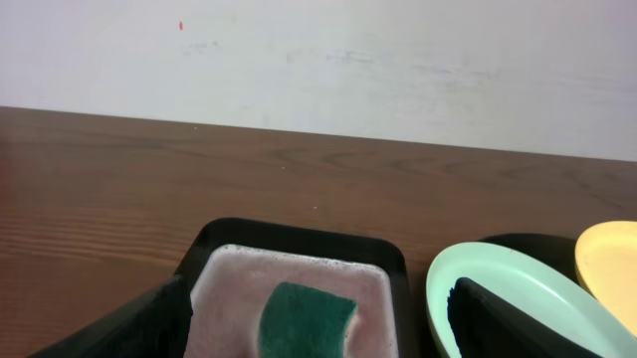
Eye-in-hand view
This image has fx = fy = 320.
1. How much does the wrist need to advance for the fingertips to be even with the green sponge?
98 mm from the fingertips.
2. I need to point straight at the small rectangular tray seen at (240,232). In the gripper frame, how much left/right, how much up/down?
The sideways and vertical offset from the gripper's axis to the small rectangular tray seen at (240,232) is 78 mm to the left and 111 mm down.
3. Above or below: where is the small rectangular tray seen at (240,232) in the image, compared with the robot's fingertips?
The small rectangular tray seen at (240,232) appears above the robot's fingertips in the image.
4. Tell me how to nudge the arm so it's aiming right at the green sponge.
11 mm to the left and 123 mm down, then it's aligned.
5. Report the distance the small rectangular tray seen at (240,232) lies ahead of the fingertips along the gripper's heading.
188 mm or so.
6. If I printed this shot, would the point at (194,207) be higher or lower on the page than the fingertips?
In the shot, the point at (194,207) appears higher than the fingertips.
